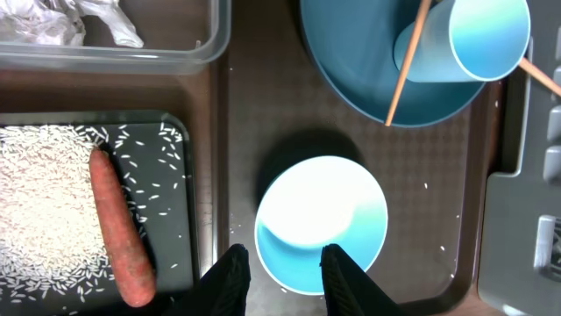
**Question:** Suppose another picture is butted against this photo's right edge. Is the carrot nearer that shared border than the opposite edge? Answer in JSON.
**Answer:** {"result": "no"}

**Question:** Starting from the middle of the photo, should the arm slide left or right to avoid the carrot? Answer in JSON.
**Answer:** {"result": "right"}

